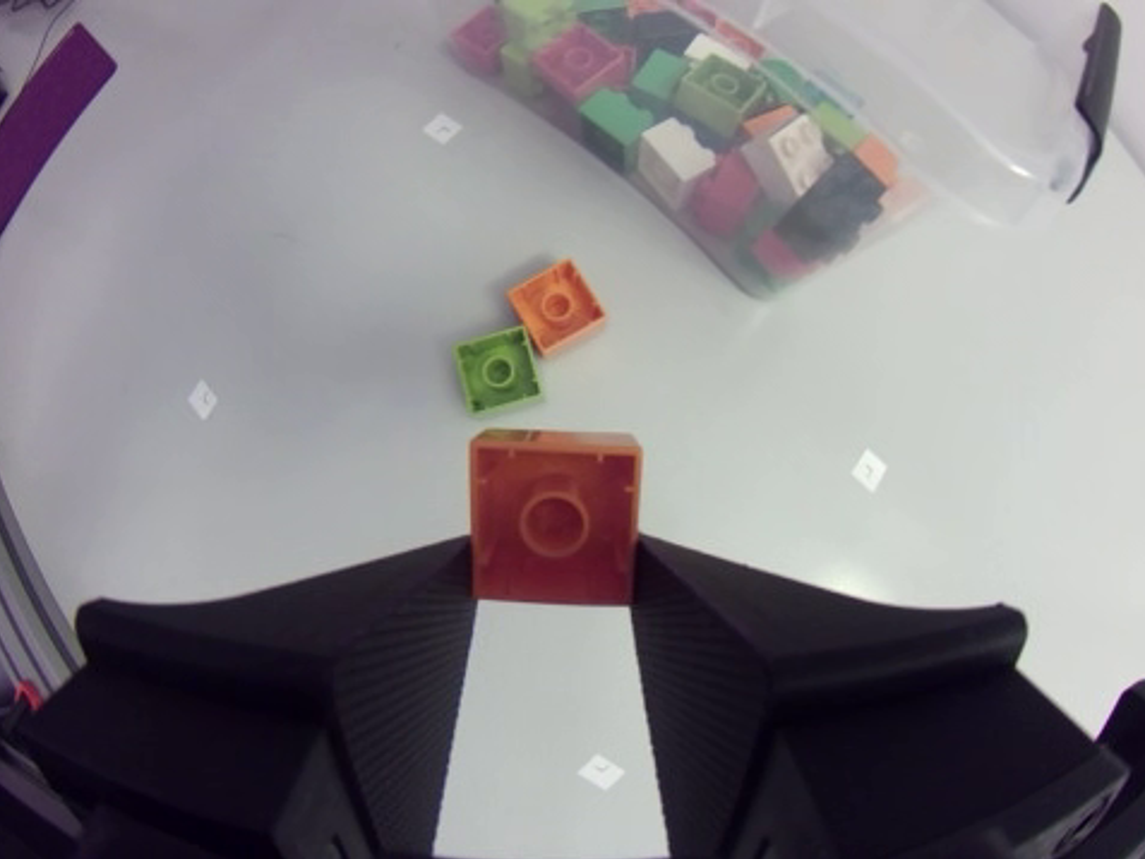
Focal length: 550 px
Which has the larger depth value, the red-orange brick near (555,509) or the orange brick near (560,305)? The orange brick, by depth.
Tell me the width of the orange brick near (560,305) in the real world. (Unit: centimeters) roughly 3.3 centimeters
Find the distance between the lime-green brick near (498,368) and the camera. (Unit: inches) I'd say 9.2 inches.
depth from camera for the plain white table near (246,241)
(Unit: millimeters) It's about 266 millimeters away.
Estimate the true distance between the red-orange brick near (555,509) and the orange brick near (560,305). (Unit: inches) Just about 5.8 inches.
